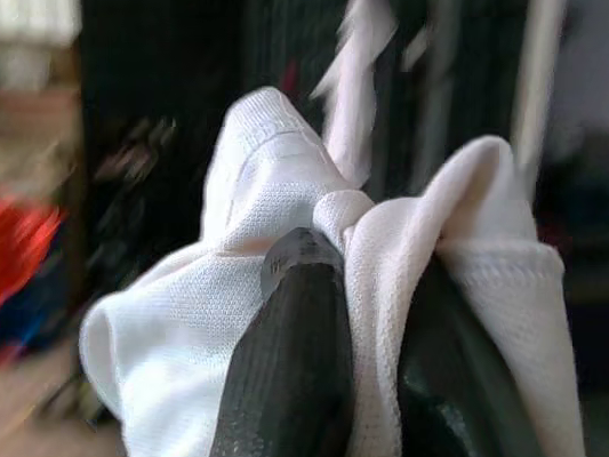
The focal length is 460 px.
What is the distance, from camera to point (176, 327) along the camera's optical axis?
4.55 inches

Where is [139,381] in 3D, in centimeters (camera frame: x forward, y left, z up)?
(12.1, 4.2, -3.9)

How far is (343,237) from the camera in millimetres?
82

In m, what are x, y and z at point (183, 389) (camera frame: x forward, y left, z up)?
(0.110, 0.028, -0.037)

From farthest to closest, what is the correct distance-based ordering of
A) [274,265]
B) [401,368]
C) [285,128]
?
[285,128] → [274,265] → [401,368]

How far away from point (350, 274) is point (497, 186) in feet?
0.10

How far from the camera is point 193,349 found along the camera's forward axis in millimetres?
113

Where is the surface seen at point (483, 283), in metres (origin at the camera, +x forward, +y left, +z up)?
(0.068, -0.026, -0.008)

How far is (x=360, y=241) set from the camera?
72 mm

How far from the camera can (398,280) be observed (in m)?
0.06

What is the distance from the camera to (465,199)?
2.95 inches

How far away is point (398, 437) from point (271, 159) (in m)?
0.07

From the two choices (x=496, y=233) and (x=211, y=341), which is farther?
(x=211, y=341)

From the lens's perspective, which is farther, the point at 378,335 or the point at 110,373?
the point at 110,373

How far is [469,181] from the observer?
0.07 meters

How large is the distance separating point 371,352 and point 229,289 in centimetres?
5.3

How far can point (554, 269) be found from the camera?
0.07m

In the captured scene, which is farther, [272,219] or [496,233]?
[272,219]

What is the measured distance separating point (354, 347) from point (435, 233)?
0.02 meters

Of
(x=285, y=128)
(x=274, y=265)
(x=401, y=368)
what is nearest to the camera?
(x=401, y=368)

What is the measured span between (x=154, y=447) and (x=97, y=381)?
0.04 meters

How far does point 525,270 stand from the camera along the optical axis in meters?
0.07

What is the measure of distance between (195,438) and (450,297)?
2.68 inches
